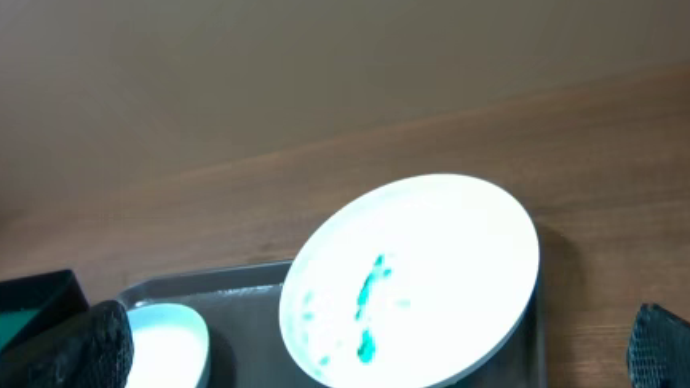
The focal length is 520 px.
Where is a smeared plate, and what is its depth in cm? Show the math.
Pixel: (411, 277)
Endpoints: (292, 358), (528, 217)
Size in pixels = sqrt((528 - 292)**2 + (358 - 217)**2) = 275 px
Physical size ~ 17.7 cm
Distance from the camera = focal length * physical size / size in pixels = 520 * 17.7 / 275 = 33.5 cm
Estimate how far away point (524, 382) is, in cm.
28.0
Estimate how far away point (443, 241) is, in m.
0.382
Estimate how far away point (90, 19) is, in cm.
68.1
